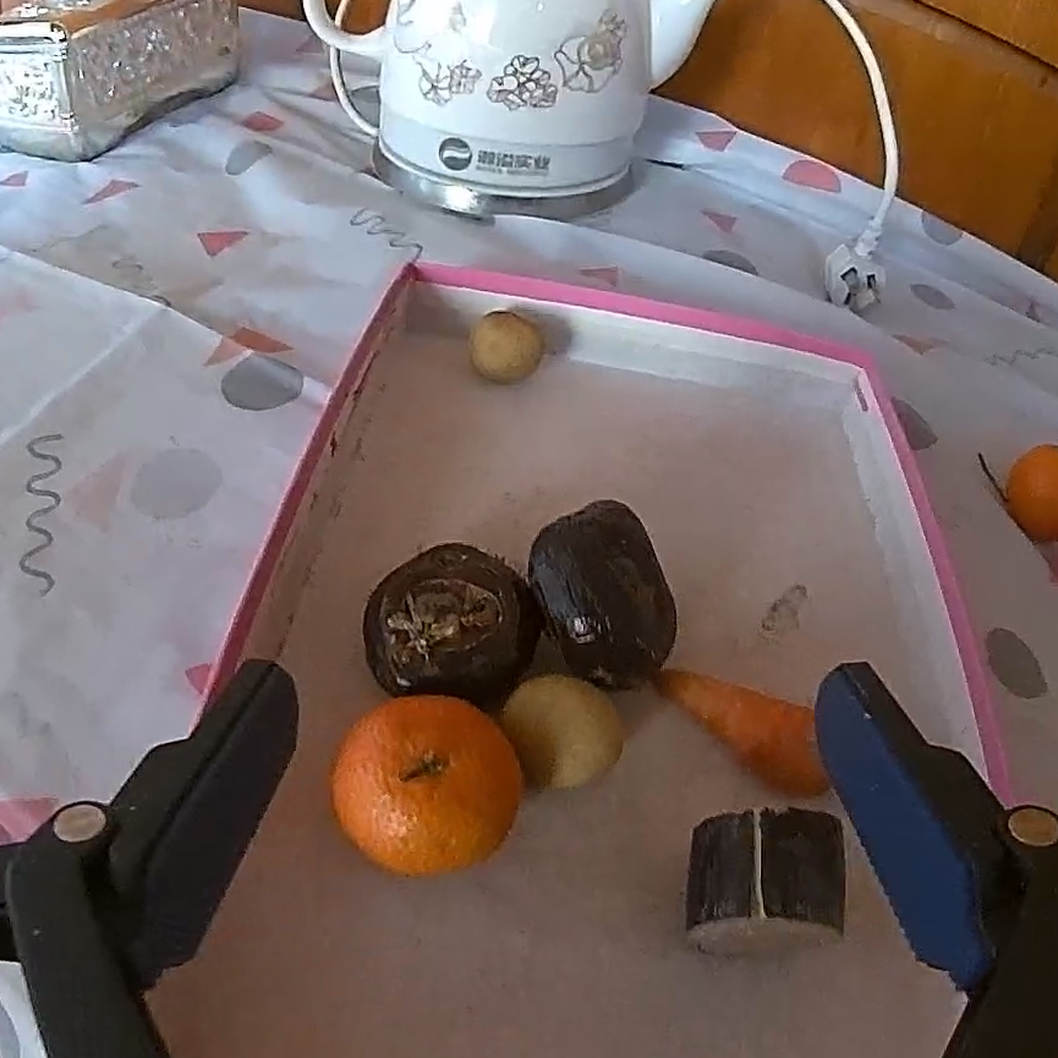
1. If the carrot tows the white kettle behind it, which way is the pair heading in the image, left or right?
Right
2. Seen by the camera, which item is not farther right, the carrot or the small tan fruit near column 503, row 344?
The small tan fruit
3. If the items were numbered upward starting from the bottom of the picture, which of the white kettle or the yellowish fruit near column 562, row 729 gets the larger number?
The white kettle
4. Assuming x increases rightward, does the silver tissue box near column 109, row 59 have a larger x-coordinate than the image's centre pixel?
No
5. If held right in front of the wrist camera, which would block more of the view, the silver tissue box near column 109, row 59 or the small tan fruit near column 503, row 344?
The silver tissue box
